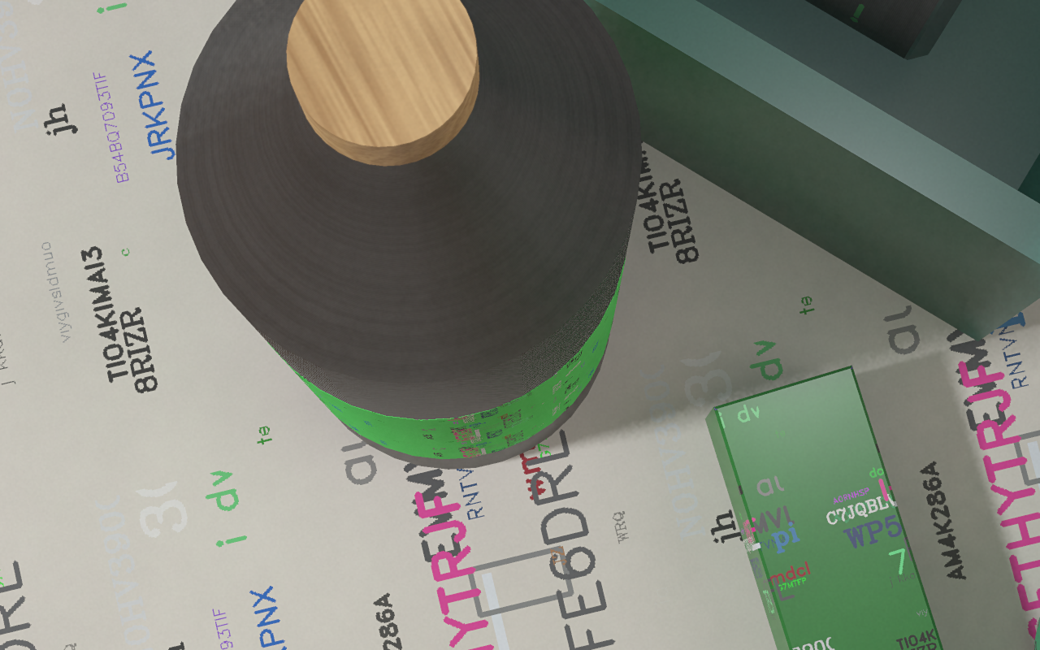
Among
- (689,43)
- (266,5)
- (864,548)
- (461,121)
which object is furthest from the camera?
(864,548)

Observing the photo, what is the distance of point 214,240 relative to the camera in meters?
0.464

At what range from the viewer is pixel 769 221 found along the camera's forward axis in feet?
2.320

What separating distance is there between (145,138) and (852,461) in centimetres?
21.9

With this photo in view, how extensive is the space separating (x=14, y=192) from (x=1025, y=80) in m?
0.287

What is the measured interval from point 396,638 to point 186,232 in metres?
0.128

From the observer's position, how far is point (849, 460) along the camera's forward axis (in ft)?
2.170

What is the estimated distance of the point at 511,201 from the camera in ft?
1.435

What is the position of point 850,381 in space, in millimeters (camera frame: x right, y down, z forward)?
(87, 15, 664)

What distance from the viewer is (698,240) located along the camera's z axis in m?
0.707

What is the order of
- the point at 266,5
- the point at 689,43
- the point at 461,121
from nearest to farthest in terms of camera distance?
the point at 461,121 < the point at 266,5 < the point at 689,43

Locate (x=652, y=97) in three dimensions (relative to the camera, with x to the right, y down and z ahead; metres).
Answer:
(0.034, -0.059, 0.653)

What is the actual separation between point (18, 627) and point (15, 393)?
0.213 ft

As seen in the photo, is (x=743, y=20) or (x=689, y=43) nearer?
(x=689, y=43)

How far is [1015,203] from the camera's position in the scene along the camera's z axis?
0.585m

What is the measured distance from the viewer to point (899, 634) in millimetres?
656

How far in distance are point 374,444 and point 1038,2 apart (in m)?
0.226

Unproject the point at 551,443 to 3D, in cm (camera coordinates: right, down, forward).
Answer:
(0.9, 3.3, 70.0)

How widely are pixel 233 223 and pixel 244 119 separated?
0.071 feet

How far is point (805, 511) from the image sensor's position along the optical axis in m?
0.660

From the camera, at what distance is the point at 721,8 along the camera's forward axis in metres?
0.712

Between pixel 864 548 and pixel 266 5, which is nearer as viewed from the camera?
pixel 266 5
